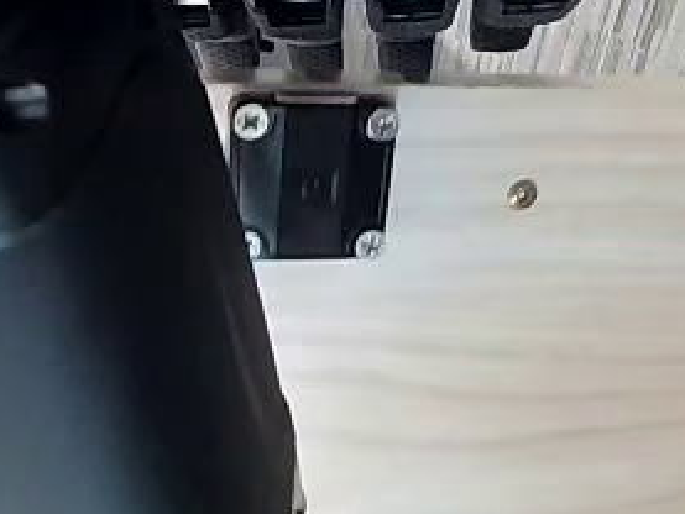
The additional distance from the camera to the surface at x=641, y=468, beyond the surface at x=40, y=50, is 0.224m.
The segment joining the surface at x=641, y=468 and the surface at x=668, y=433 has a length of 0.016m.
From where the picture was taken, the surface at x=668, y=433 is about 0.266m away.
